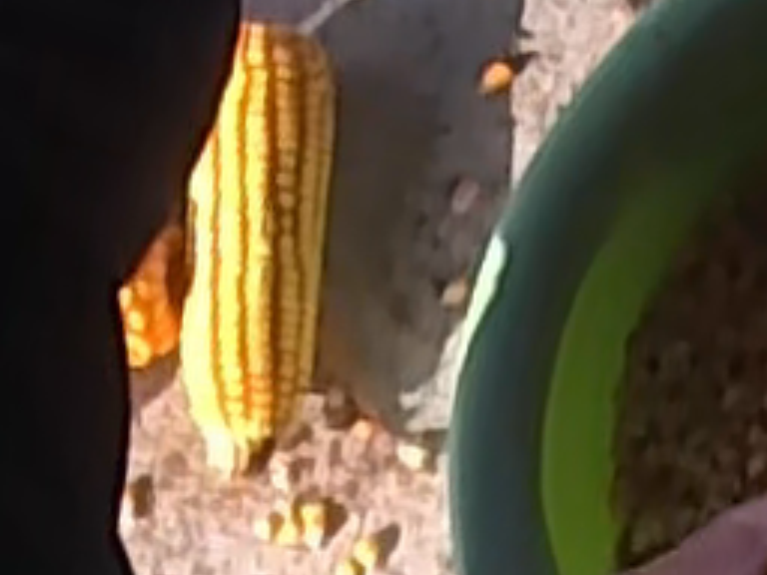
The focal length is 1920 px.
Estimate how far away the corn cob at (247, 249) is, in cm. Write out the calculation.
Edge pixels: (274, 24), (236, 474)
True span ≈ 15.2 cm
Apparent span = √((274 − 236)² + (474 − 24)²) = 452 px
Distance = focal length × true span / apparent span = 1920 × 15.2 / 452 = 64.6 cm
